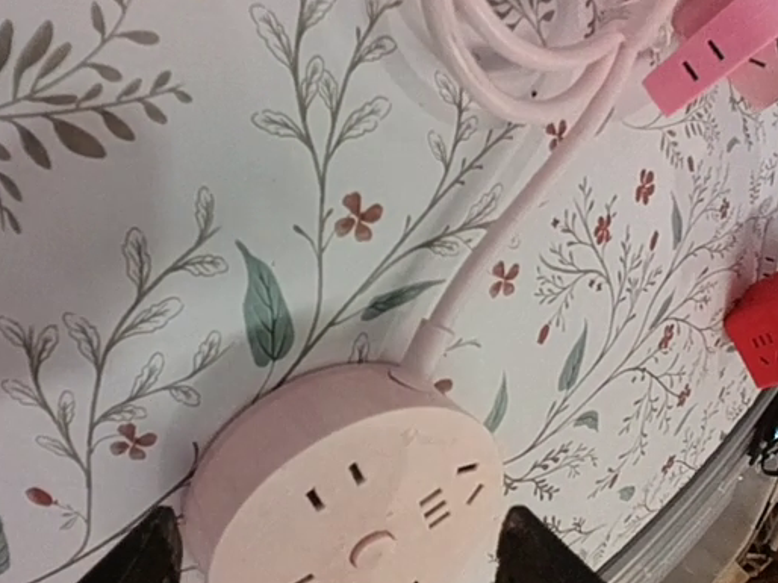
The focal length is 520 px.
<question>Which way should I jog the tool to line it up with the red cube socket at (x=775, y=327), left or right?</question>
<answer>Right.</answer>
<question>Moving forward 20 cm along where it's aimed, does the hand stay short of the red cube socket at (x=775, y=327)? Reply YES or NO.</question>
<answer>NO.</answer>
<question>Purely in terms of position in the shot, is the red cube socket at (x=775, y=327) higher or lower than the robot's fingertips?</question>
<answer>Higher.</answer>
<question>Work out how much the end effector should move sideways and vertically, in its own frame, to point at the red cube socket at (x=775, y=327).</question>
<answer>Right by 27.6 cm, down by 4.8 cm.</answer>
